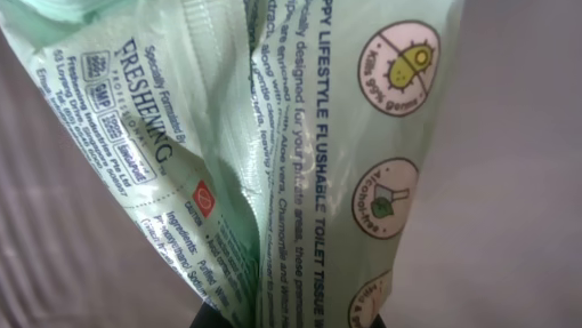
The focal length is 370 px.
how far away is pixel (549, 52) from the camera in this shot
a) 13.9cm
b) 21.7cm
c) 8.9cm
a
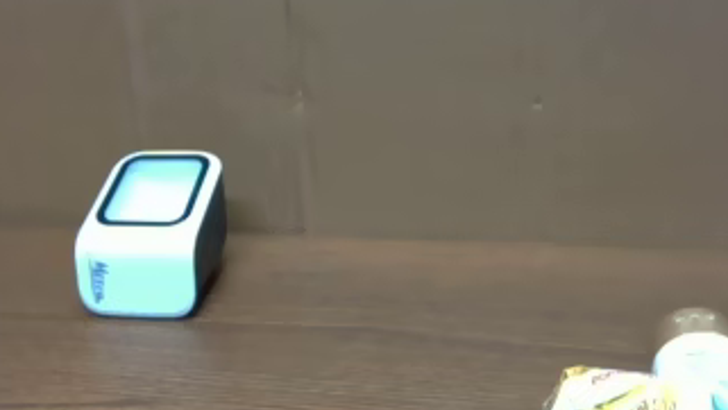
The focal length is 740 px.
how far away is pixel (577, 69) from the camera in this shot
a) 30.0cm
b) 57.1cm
b
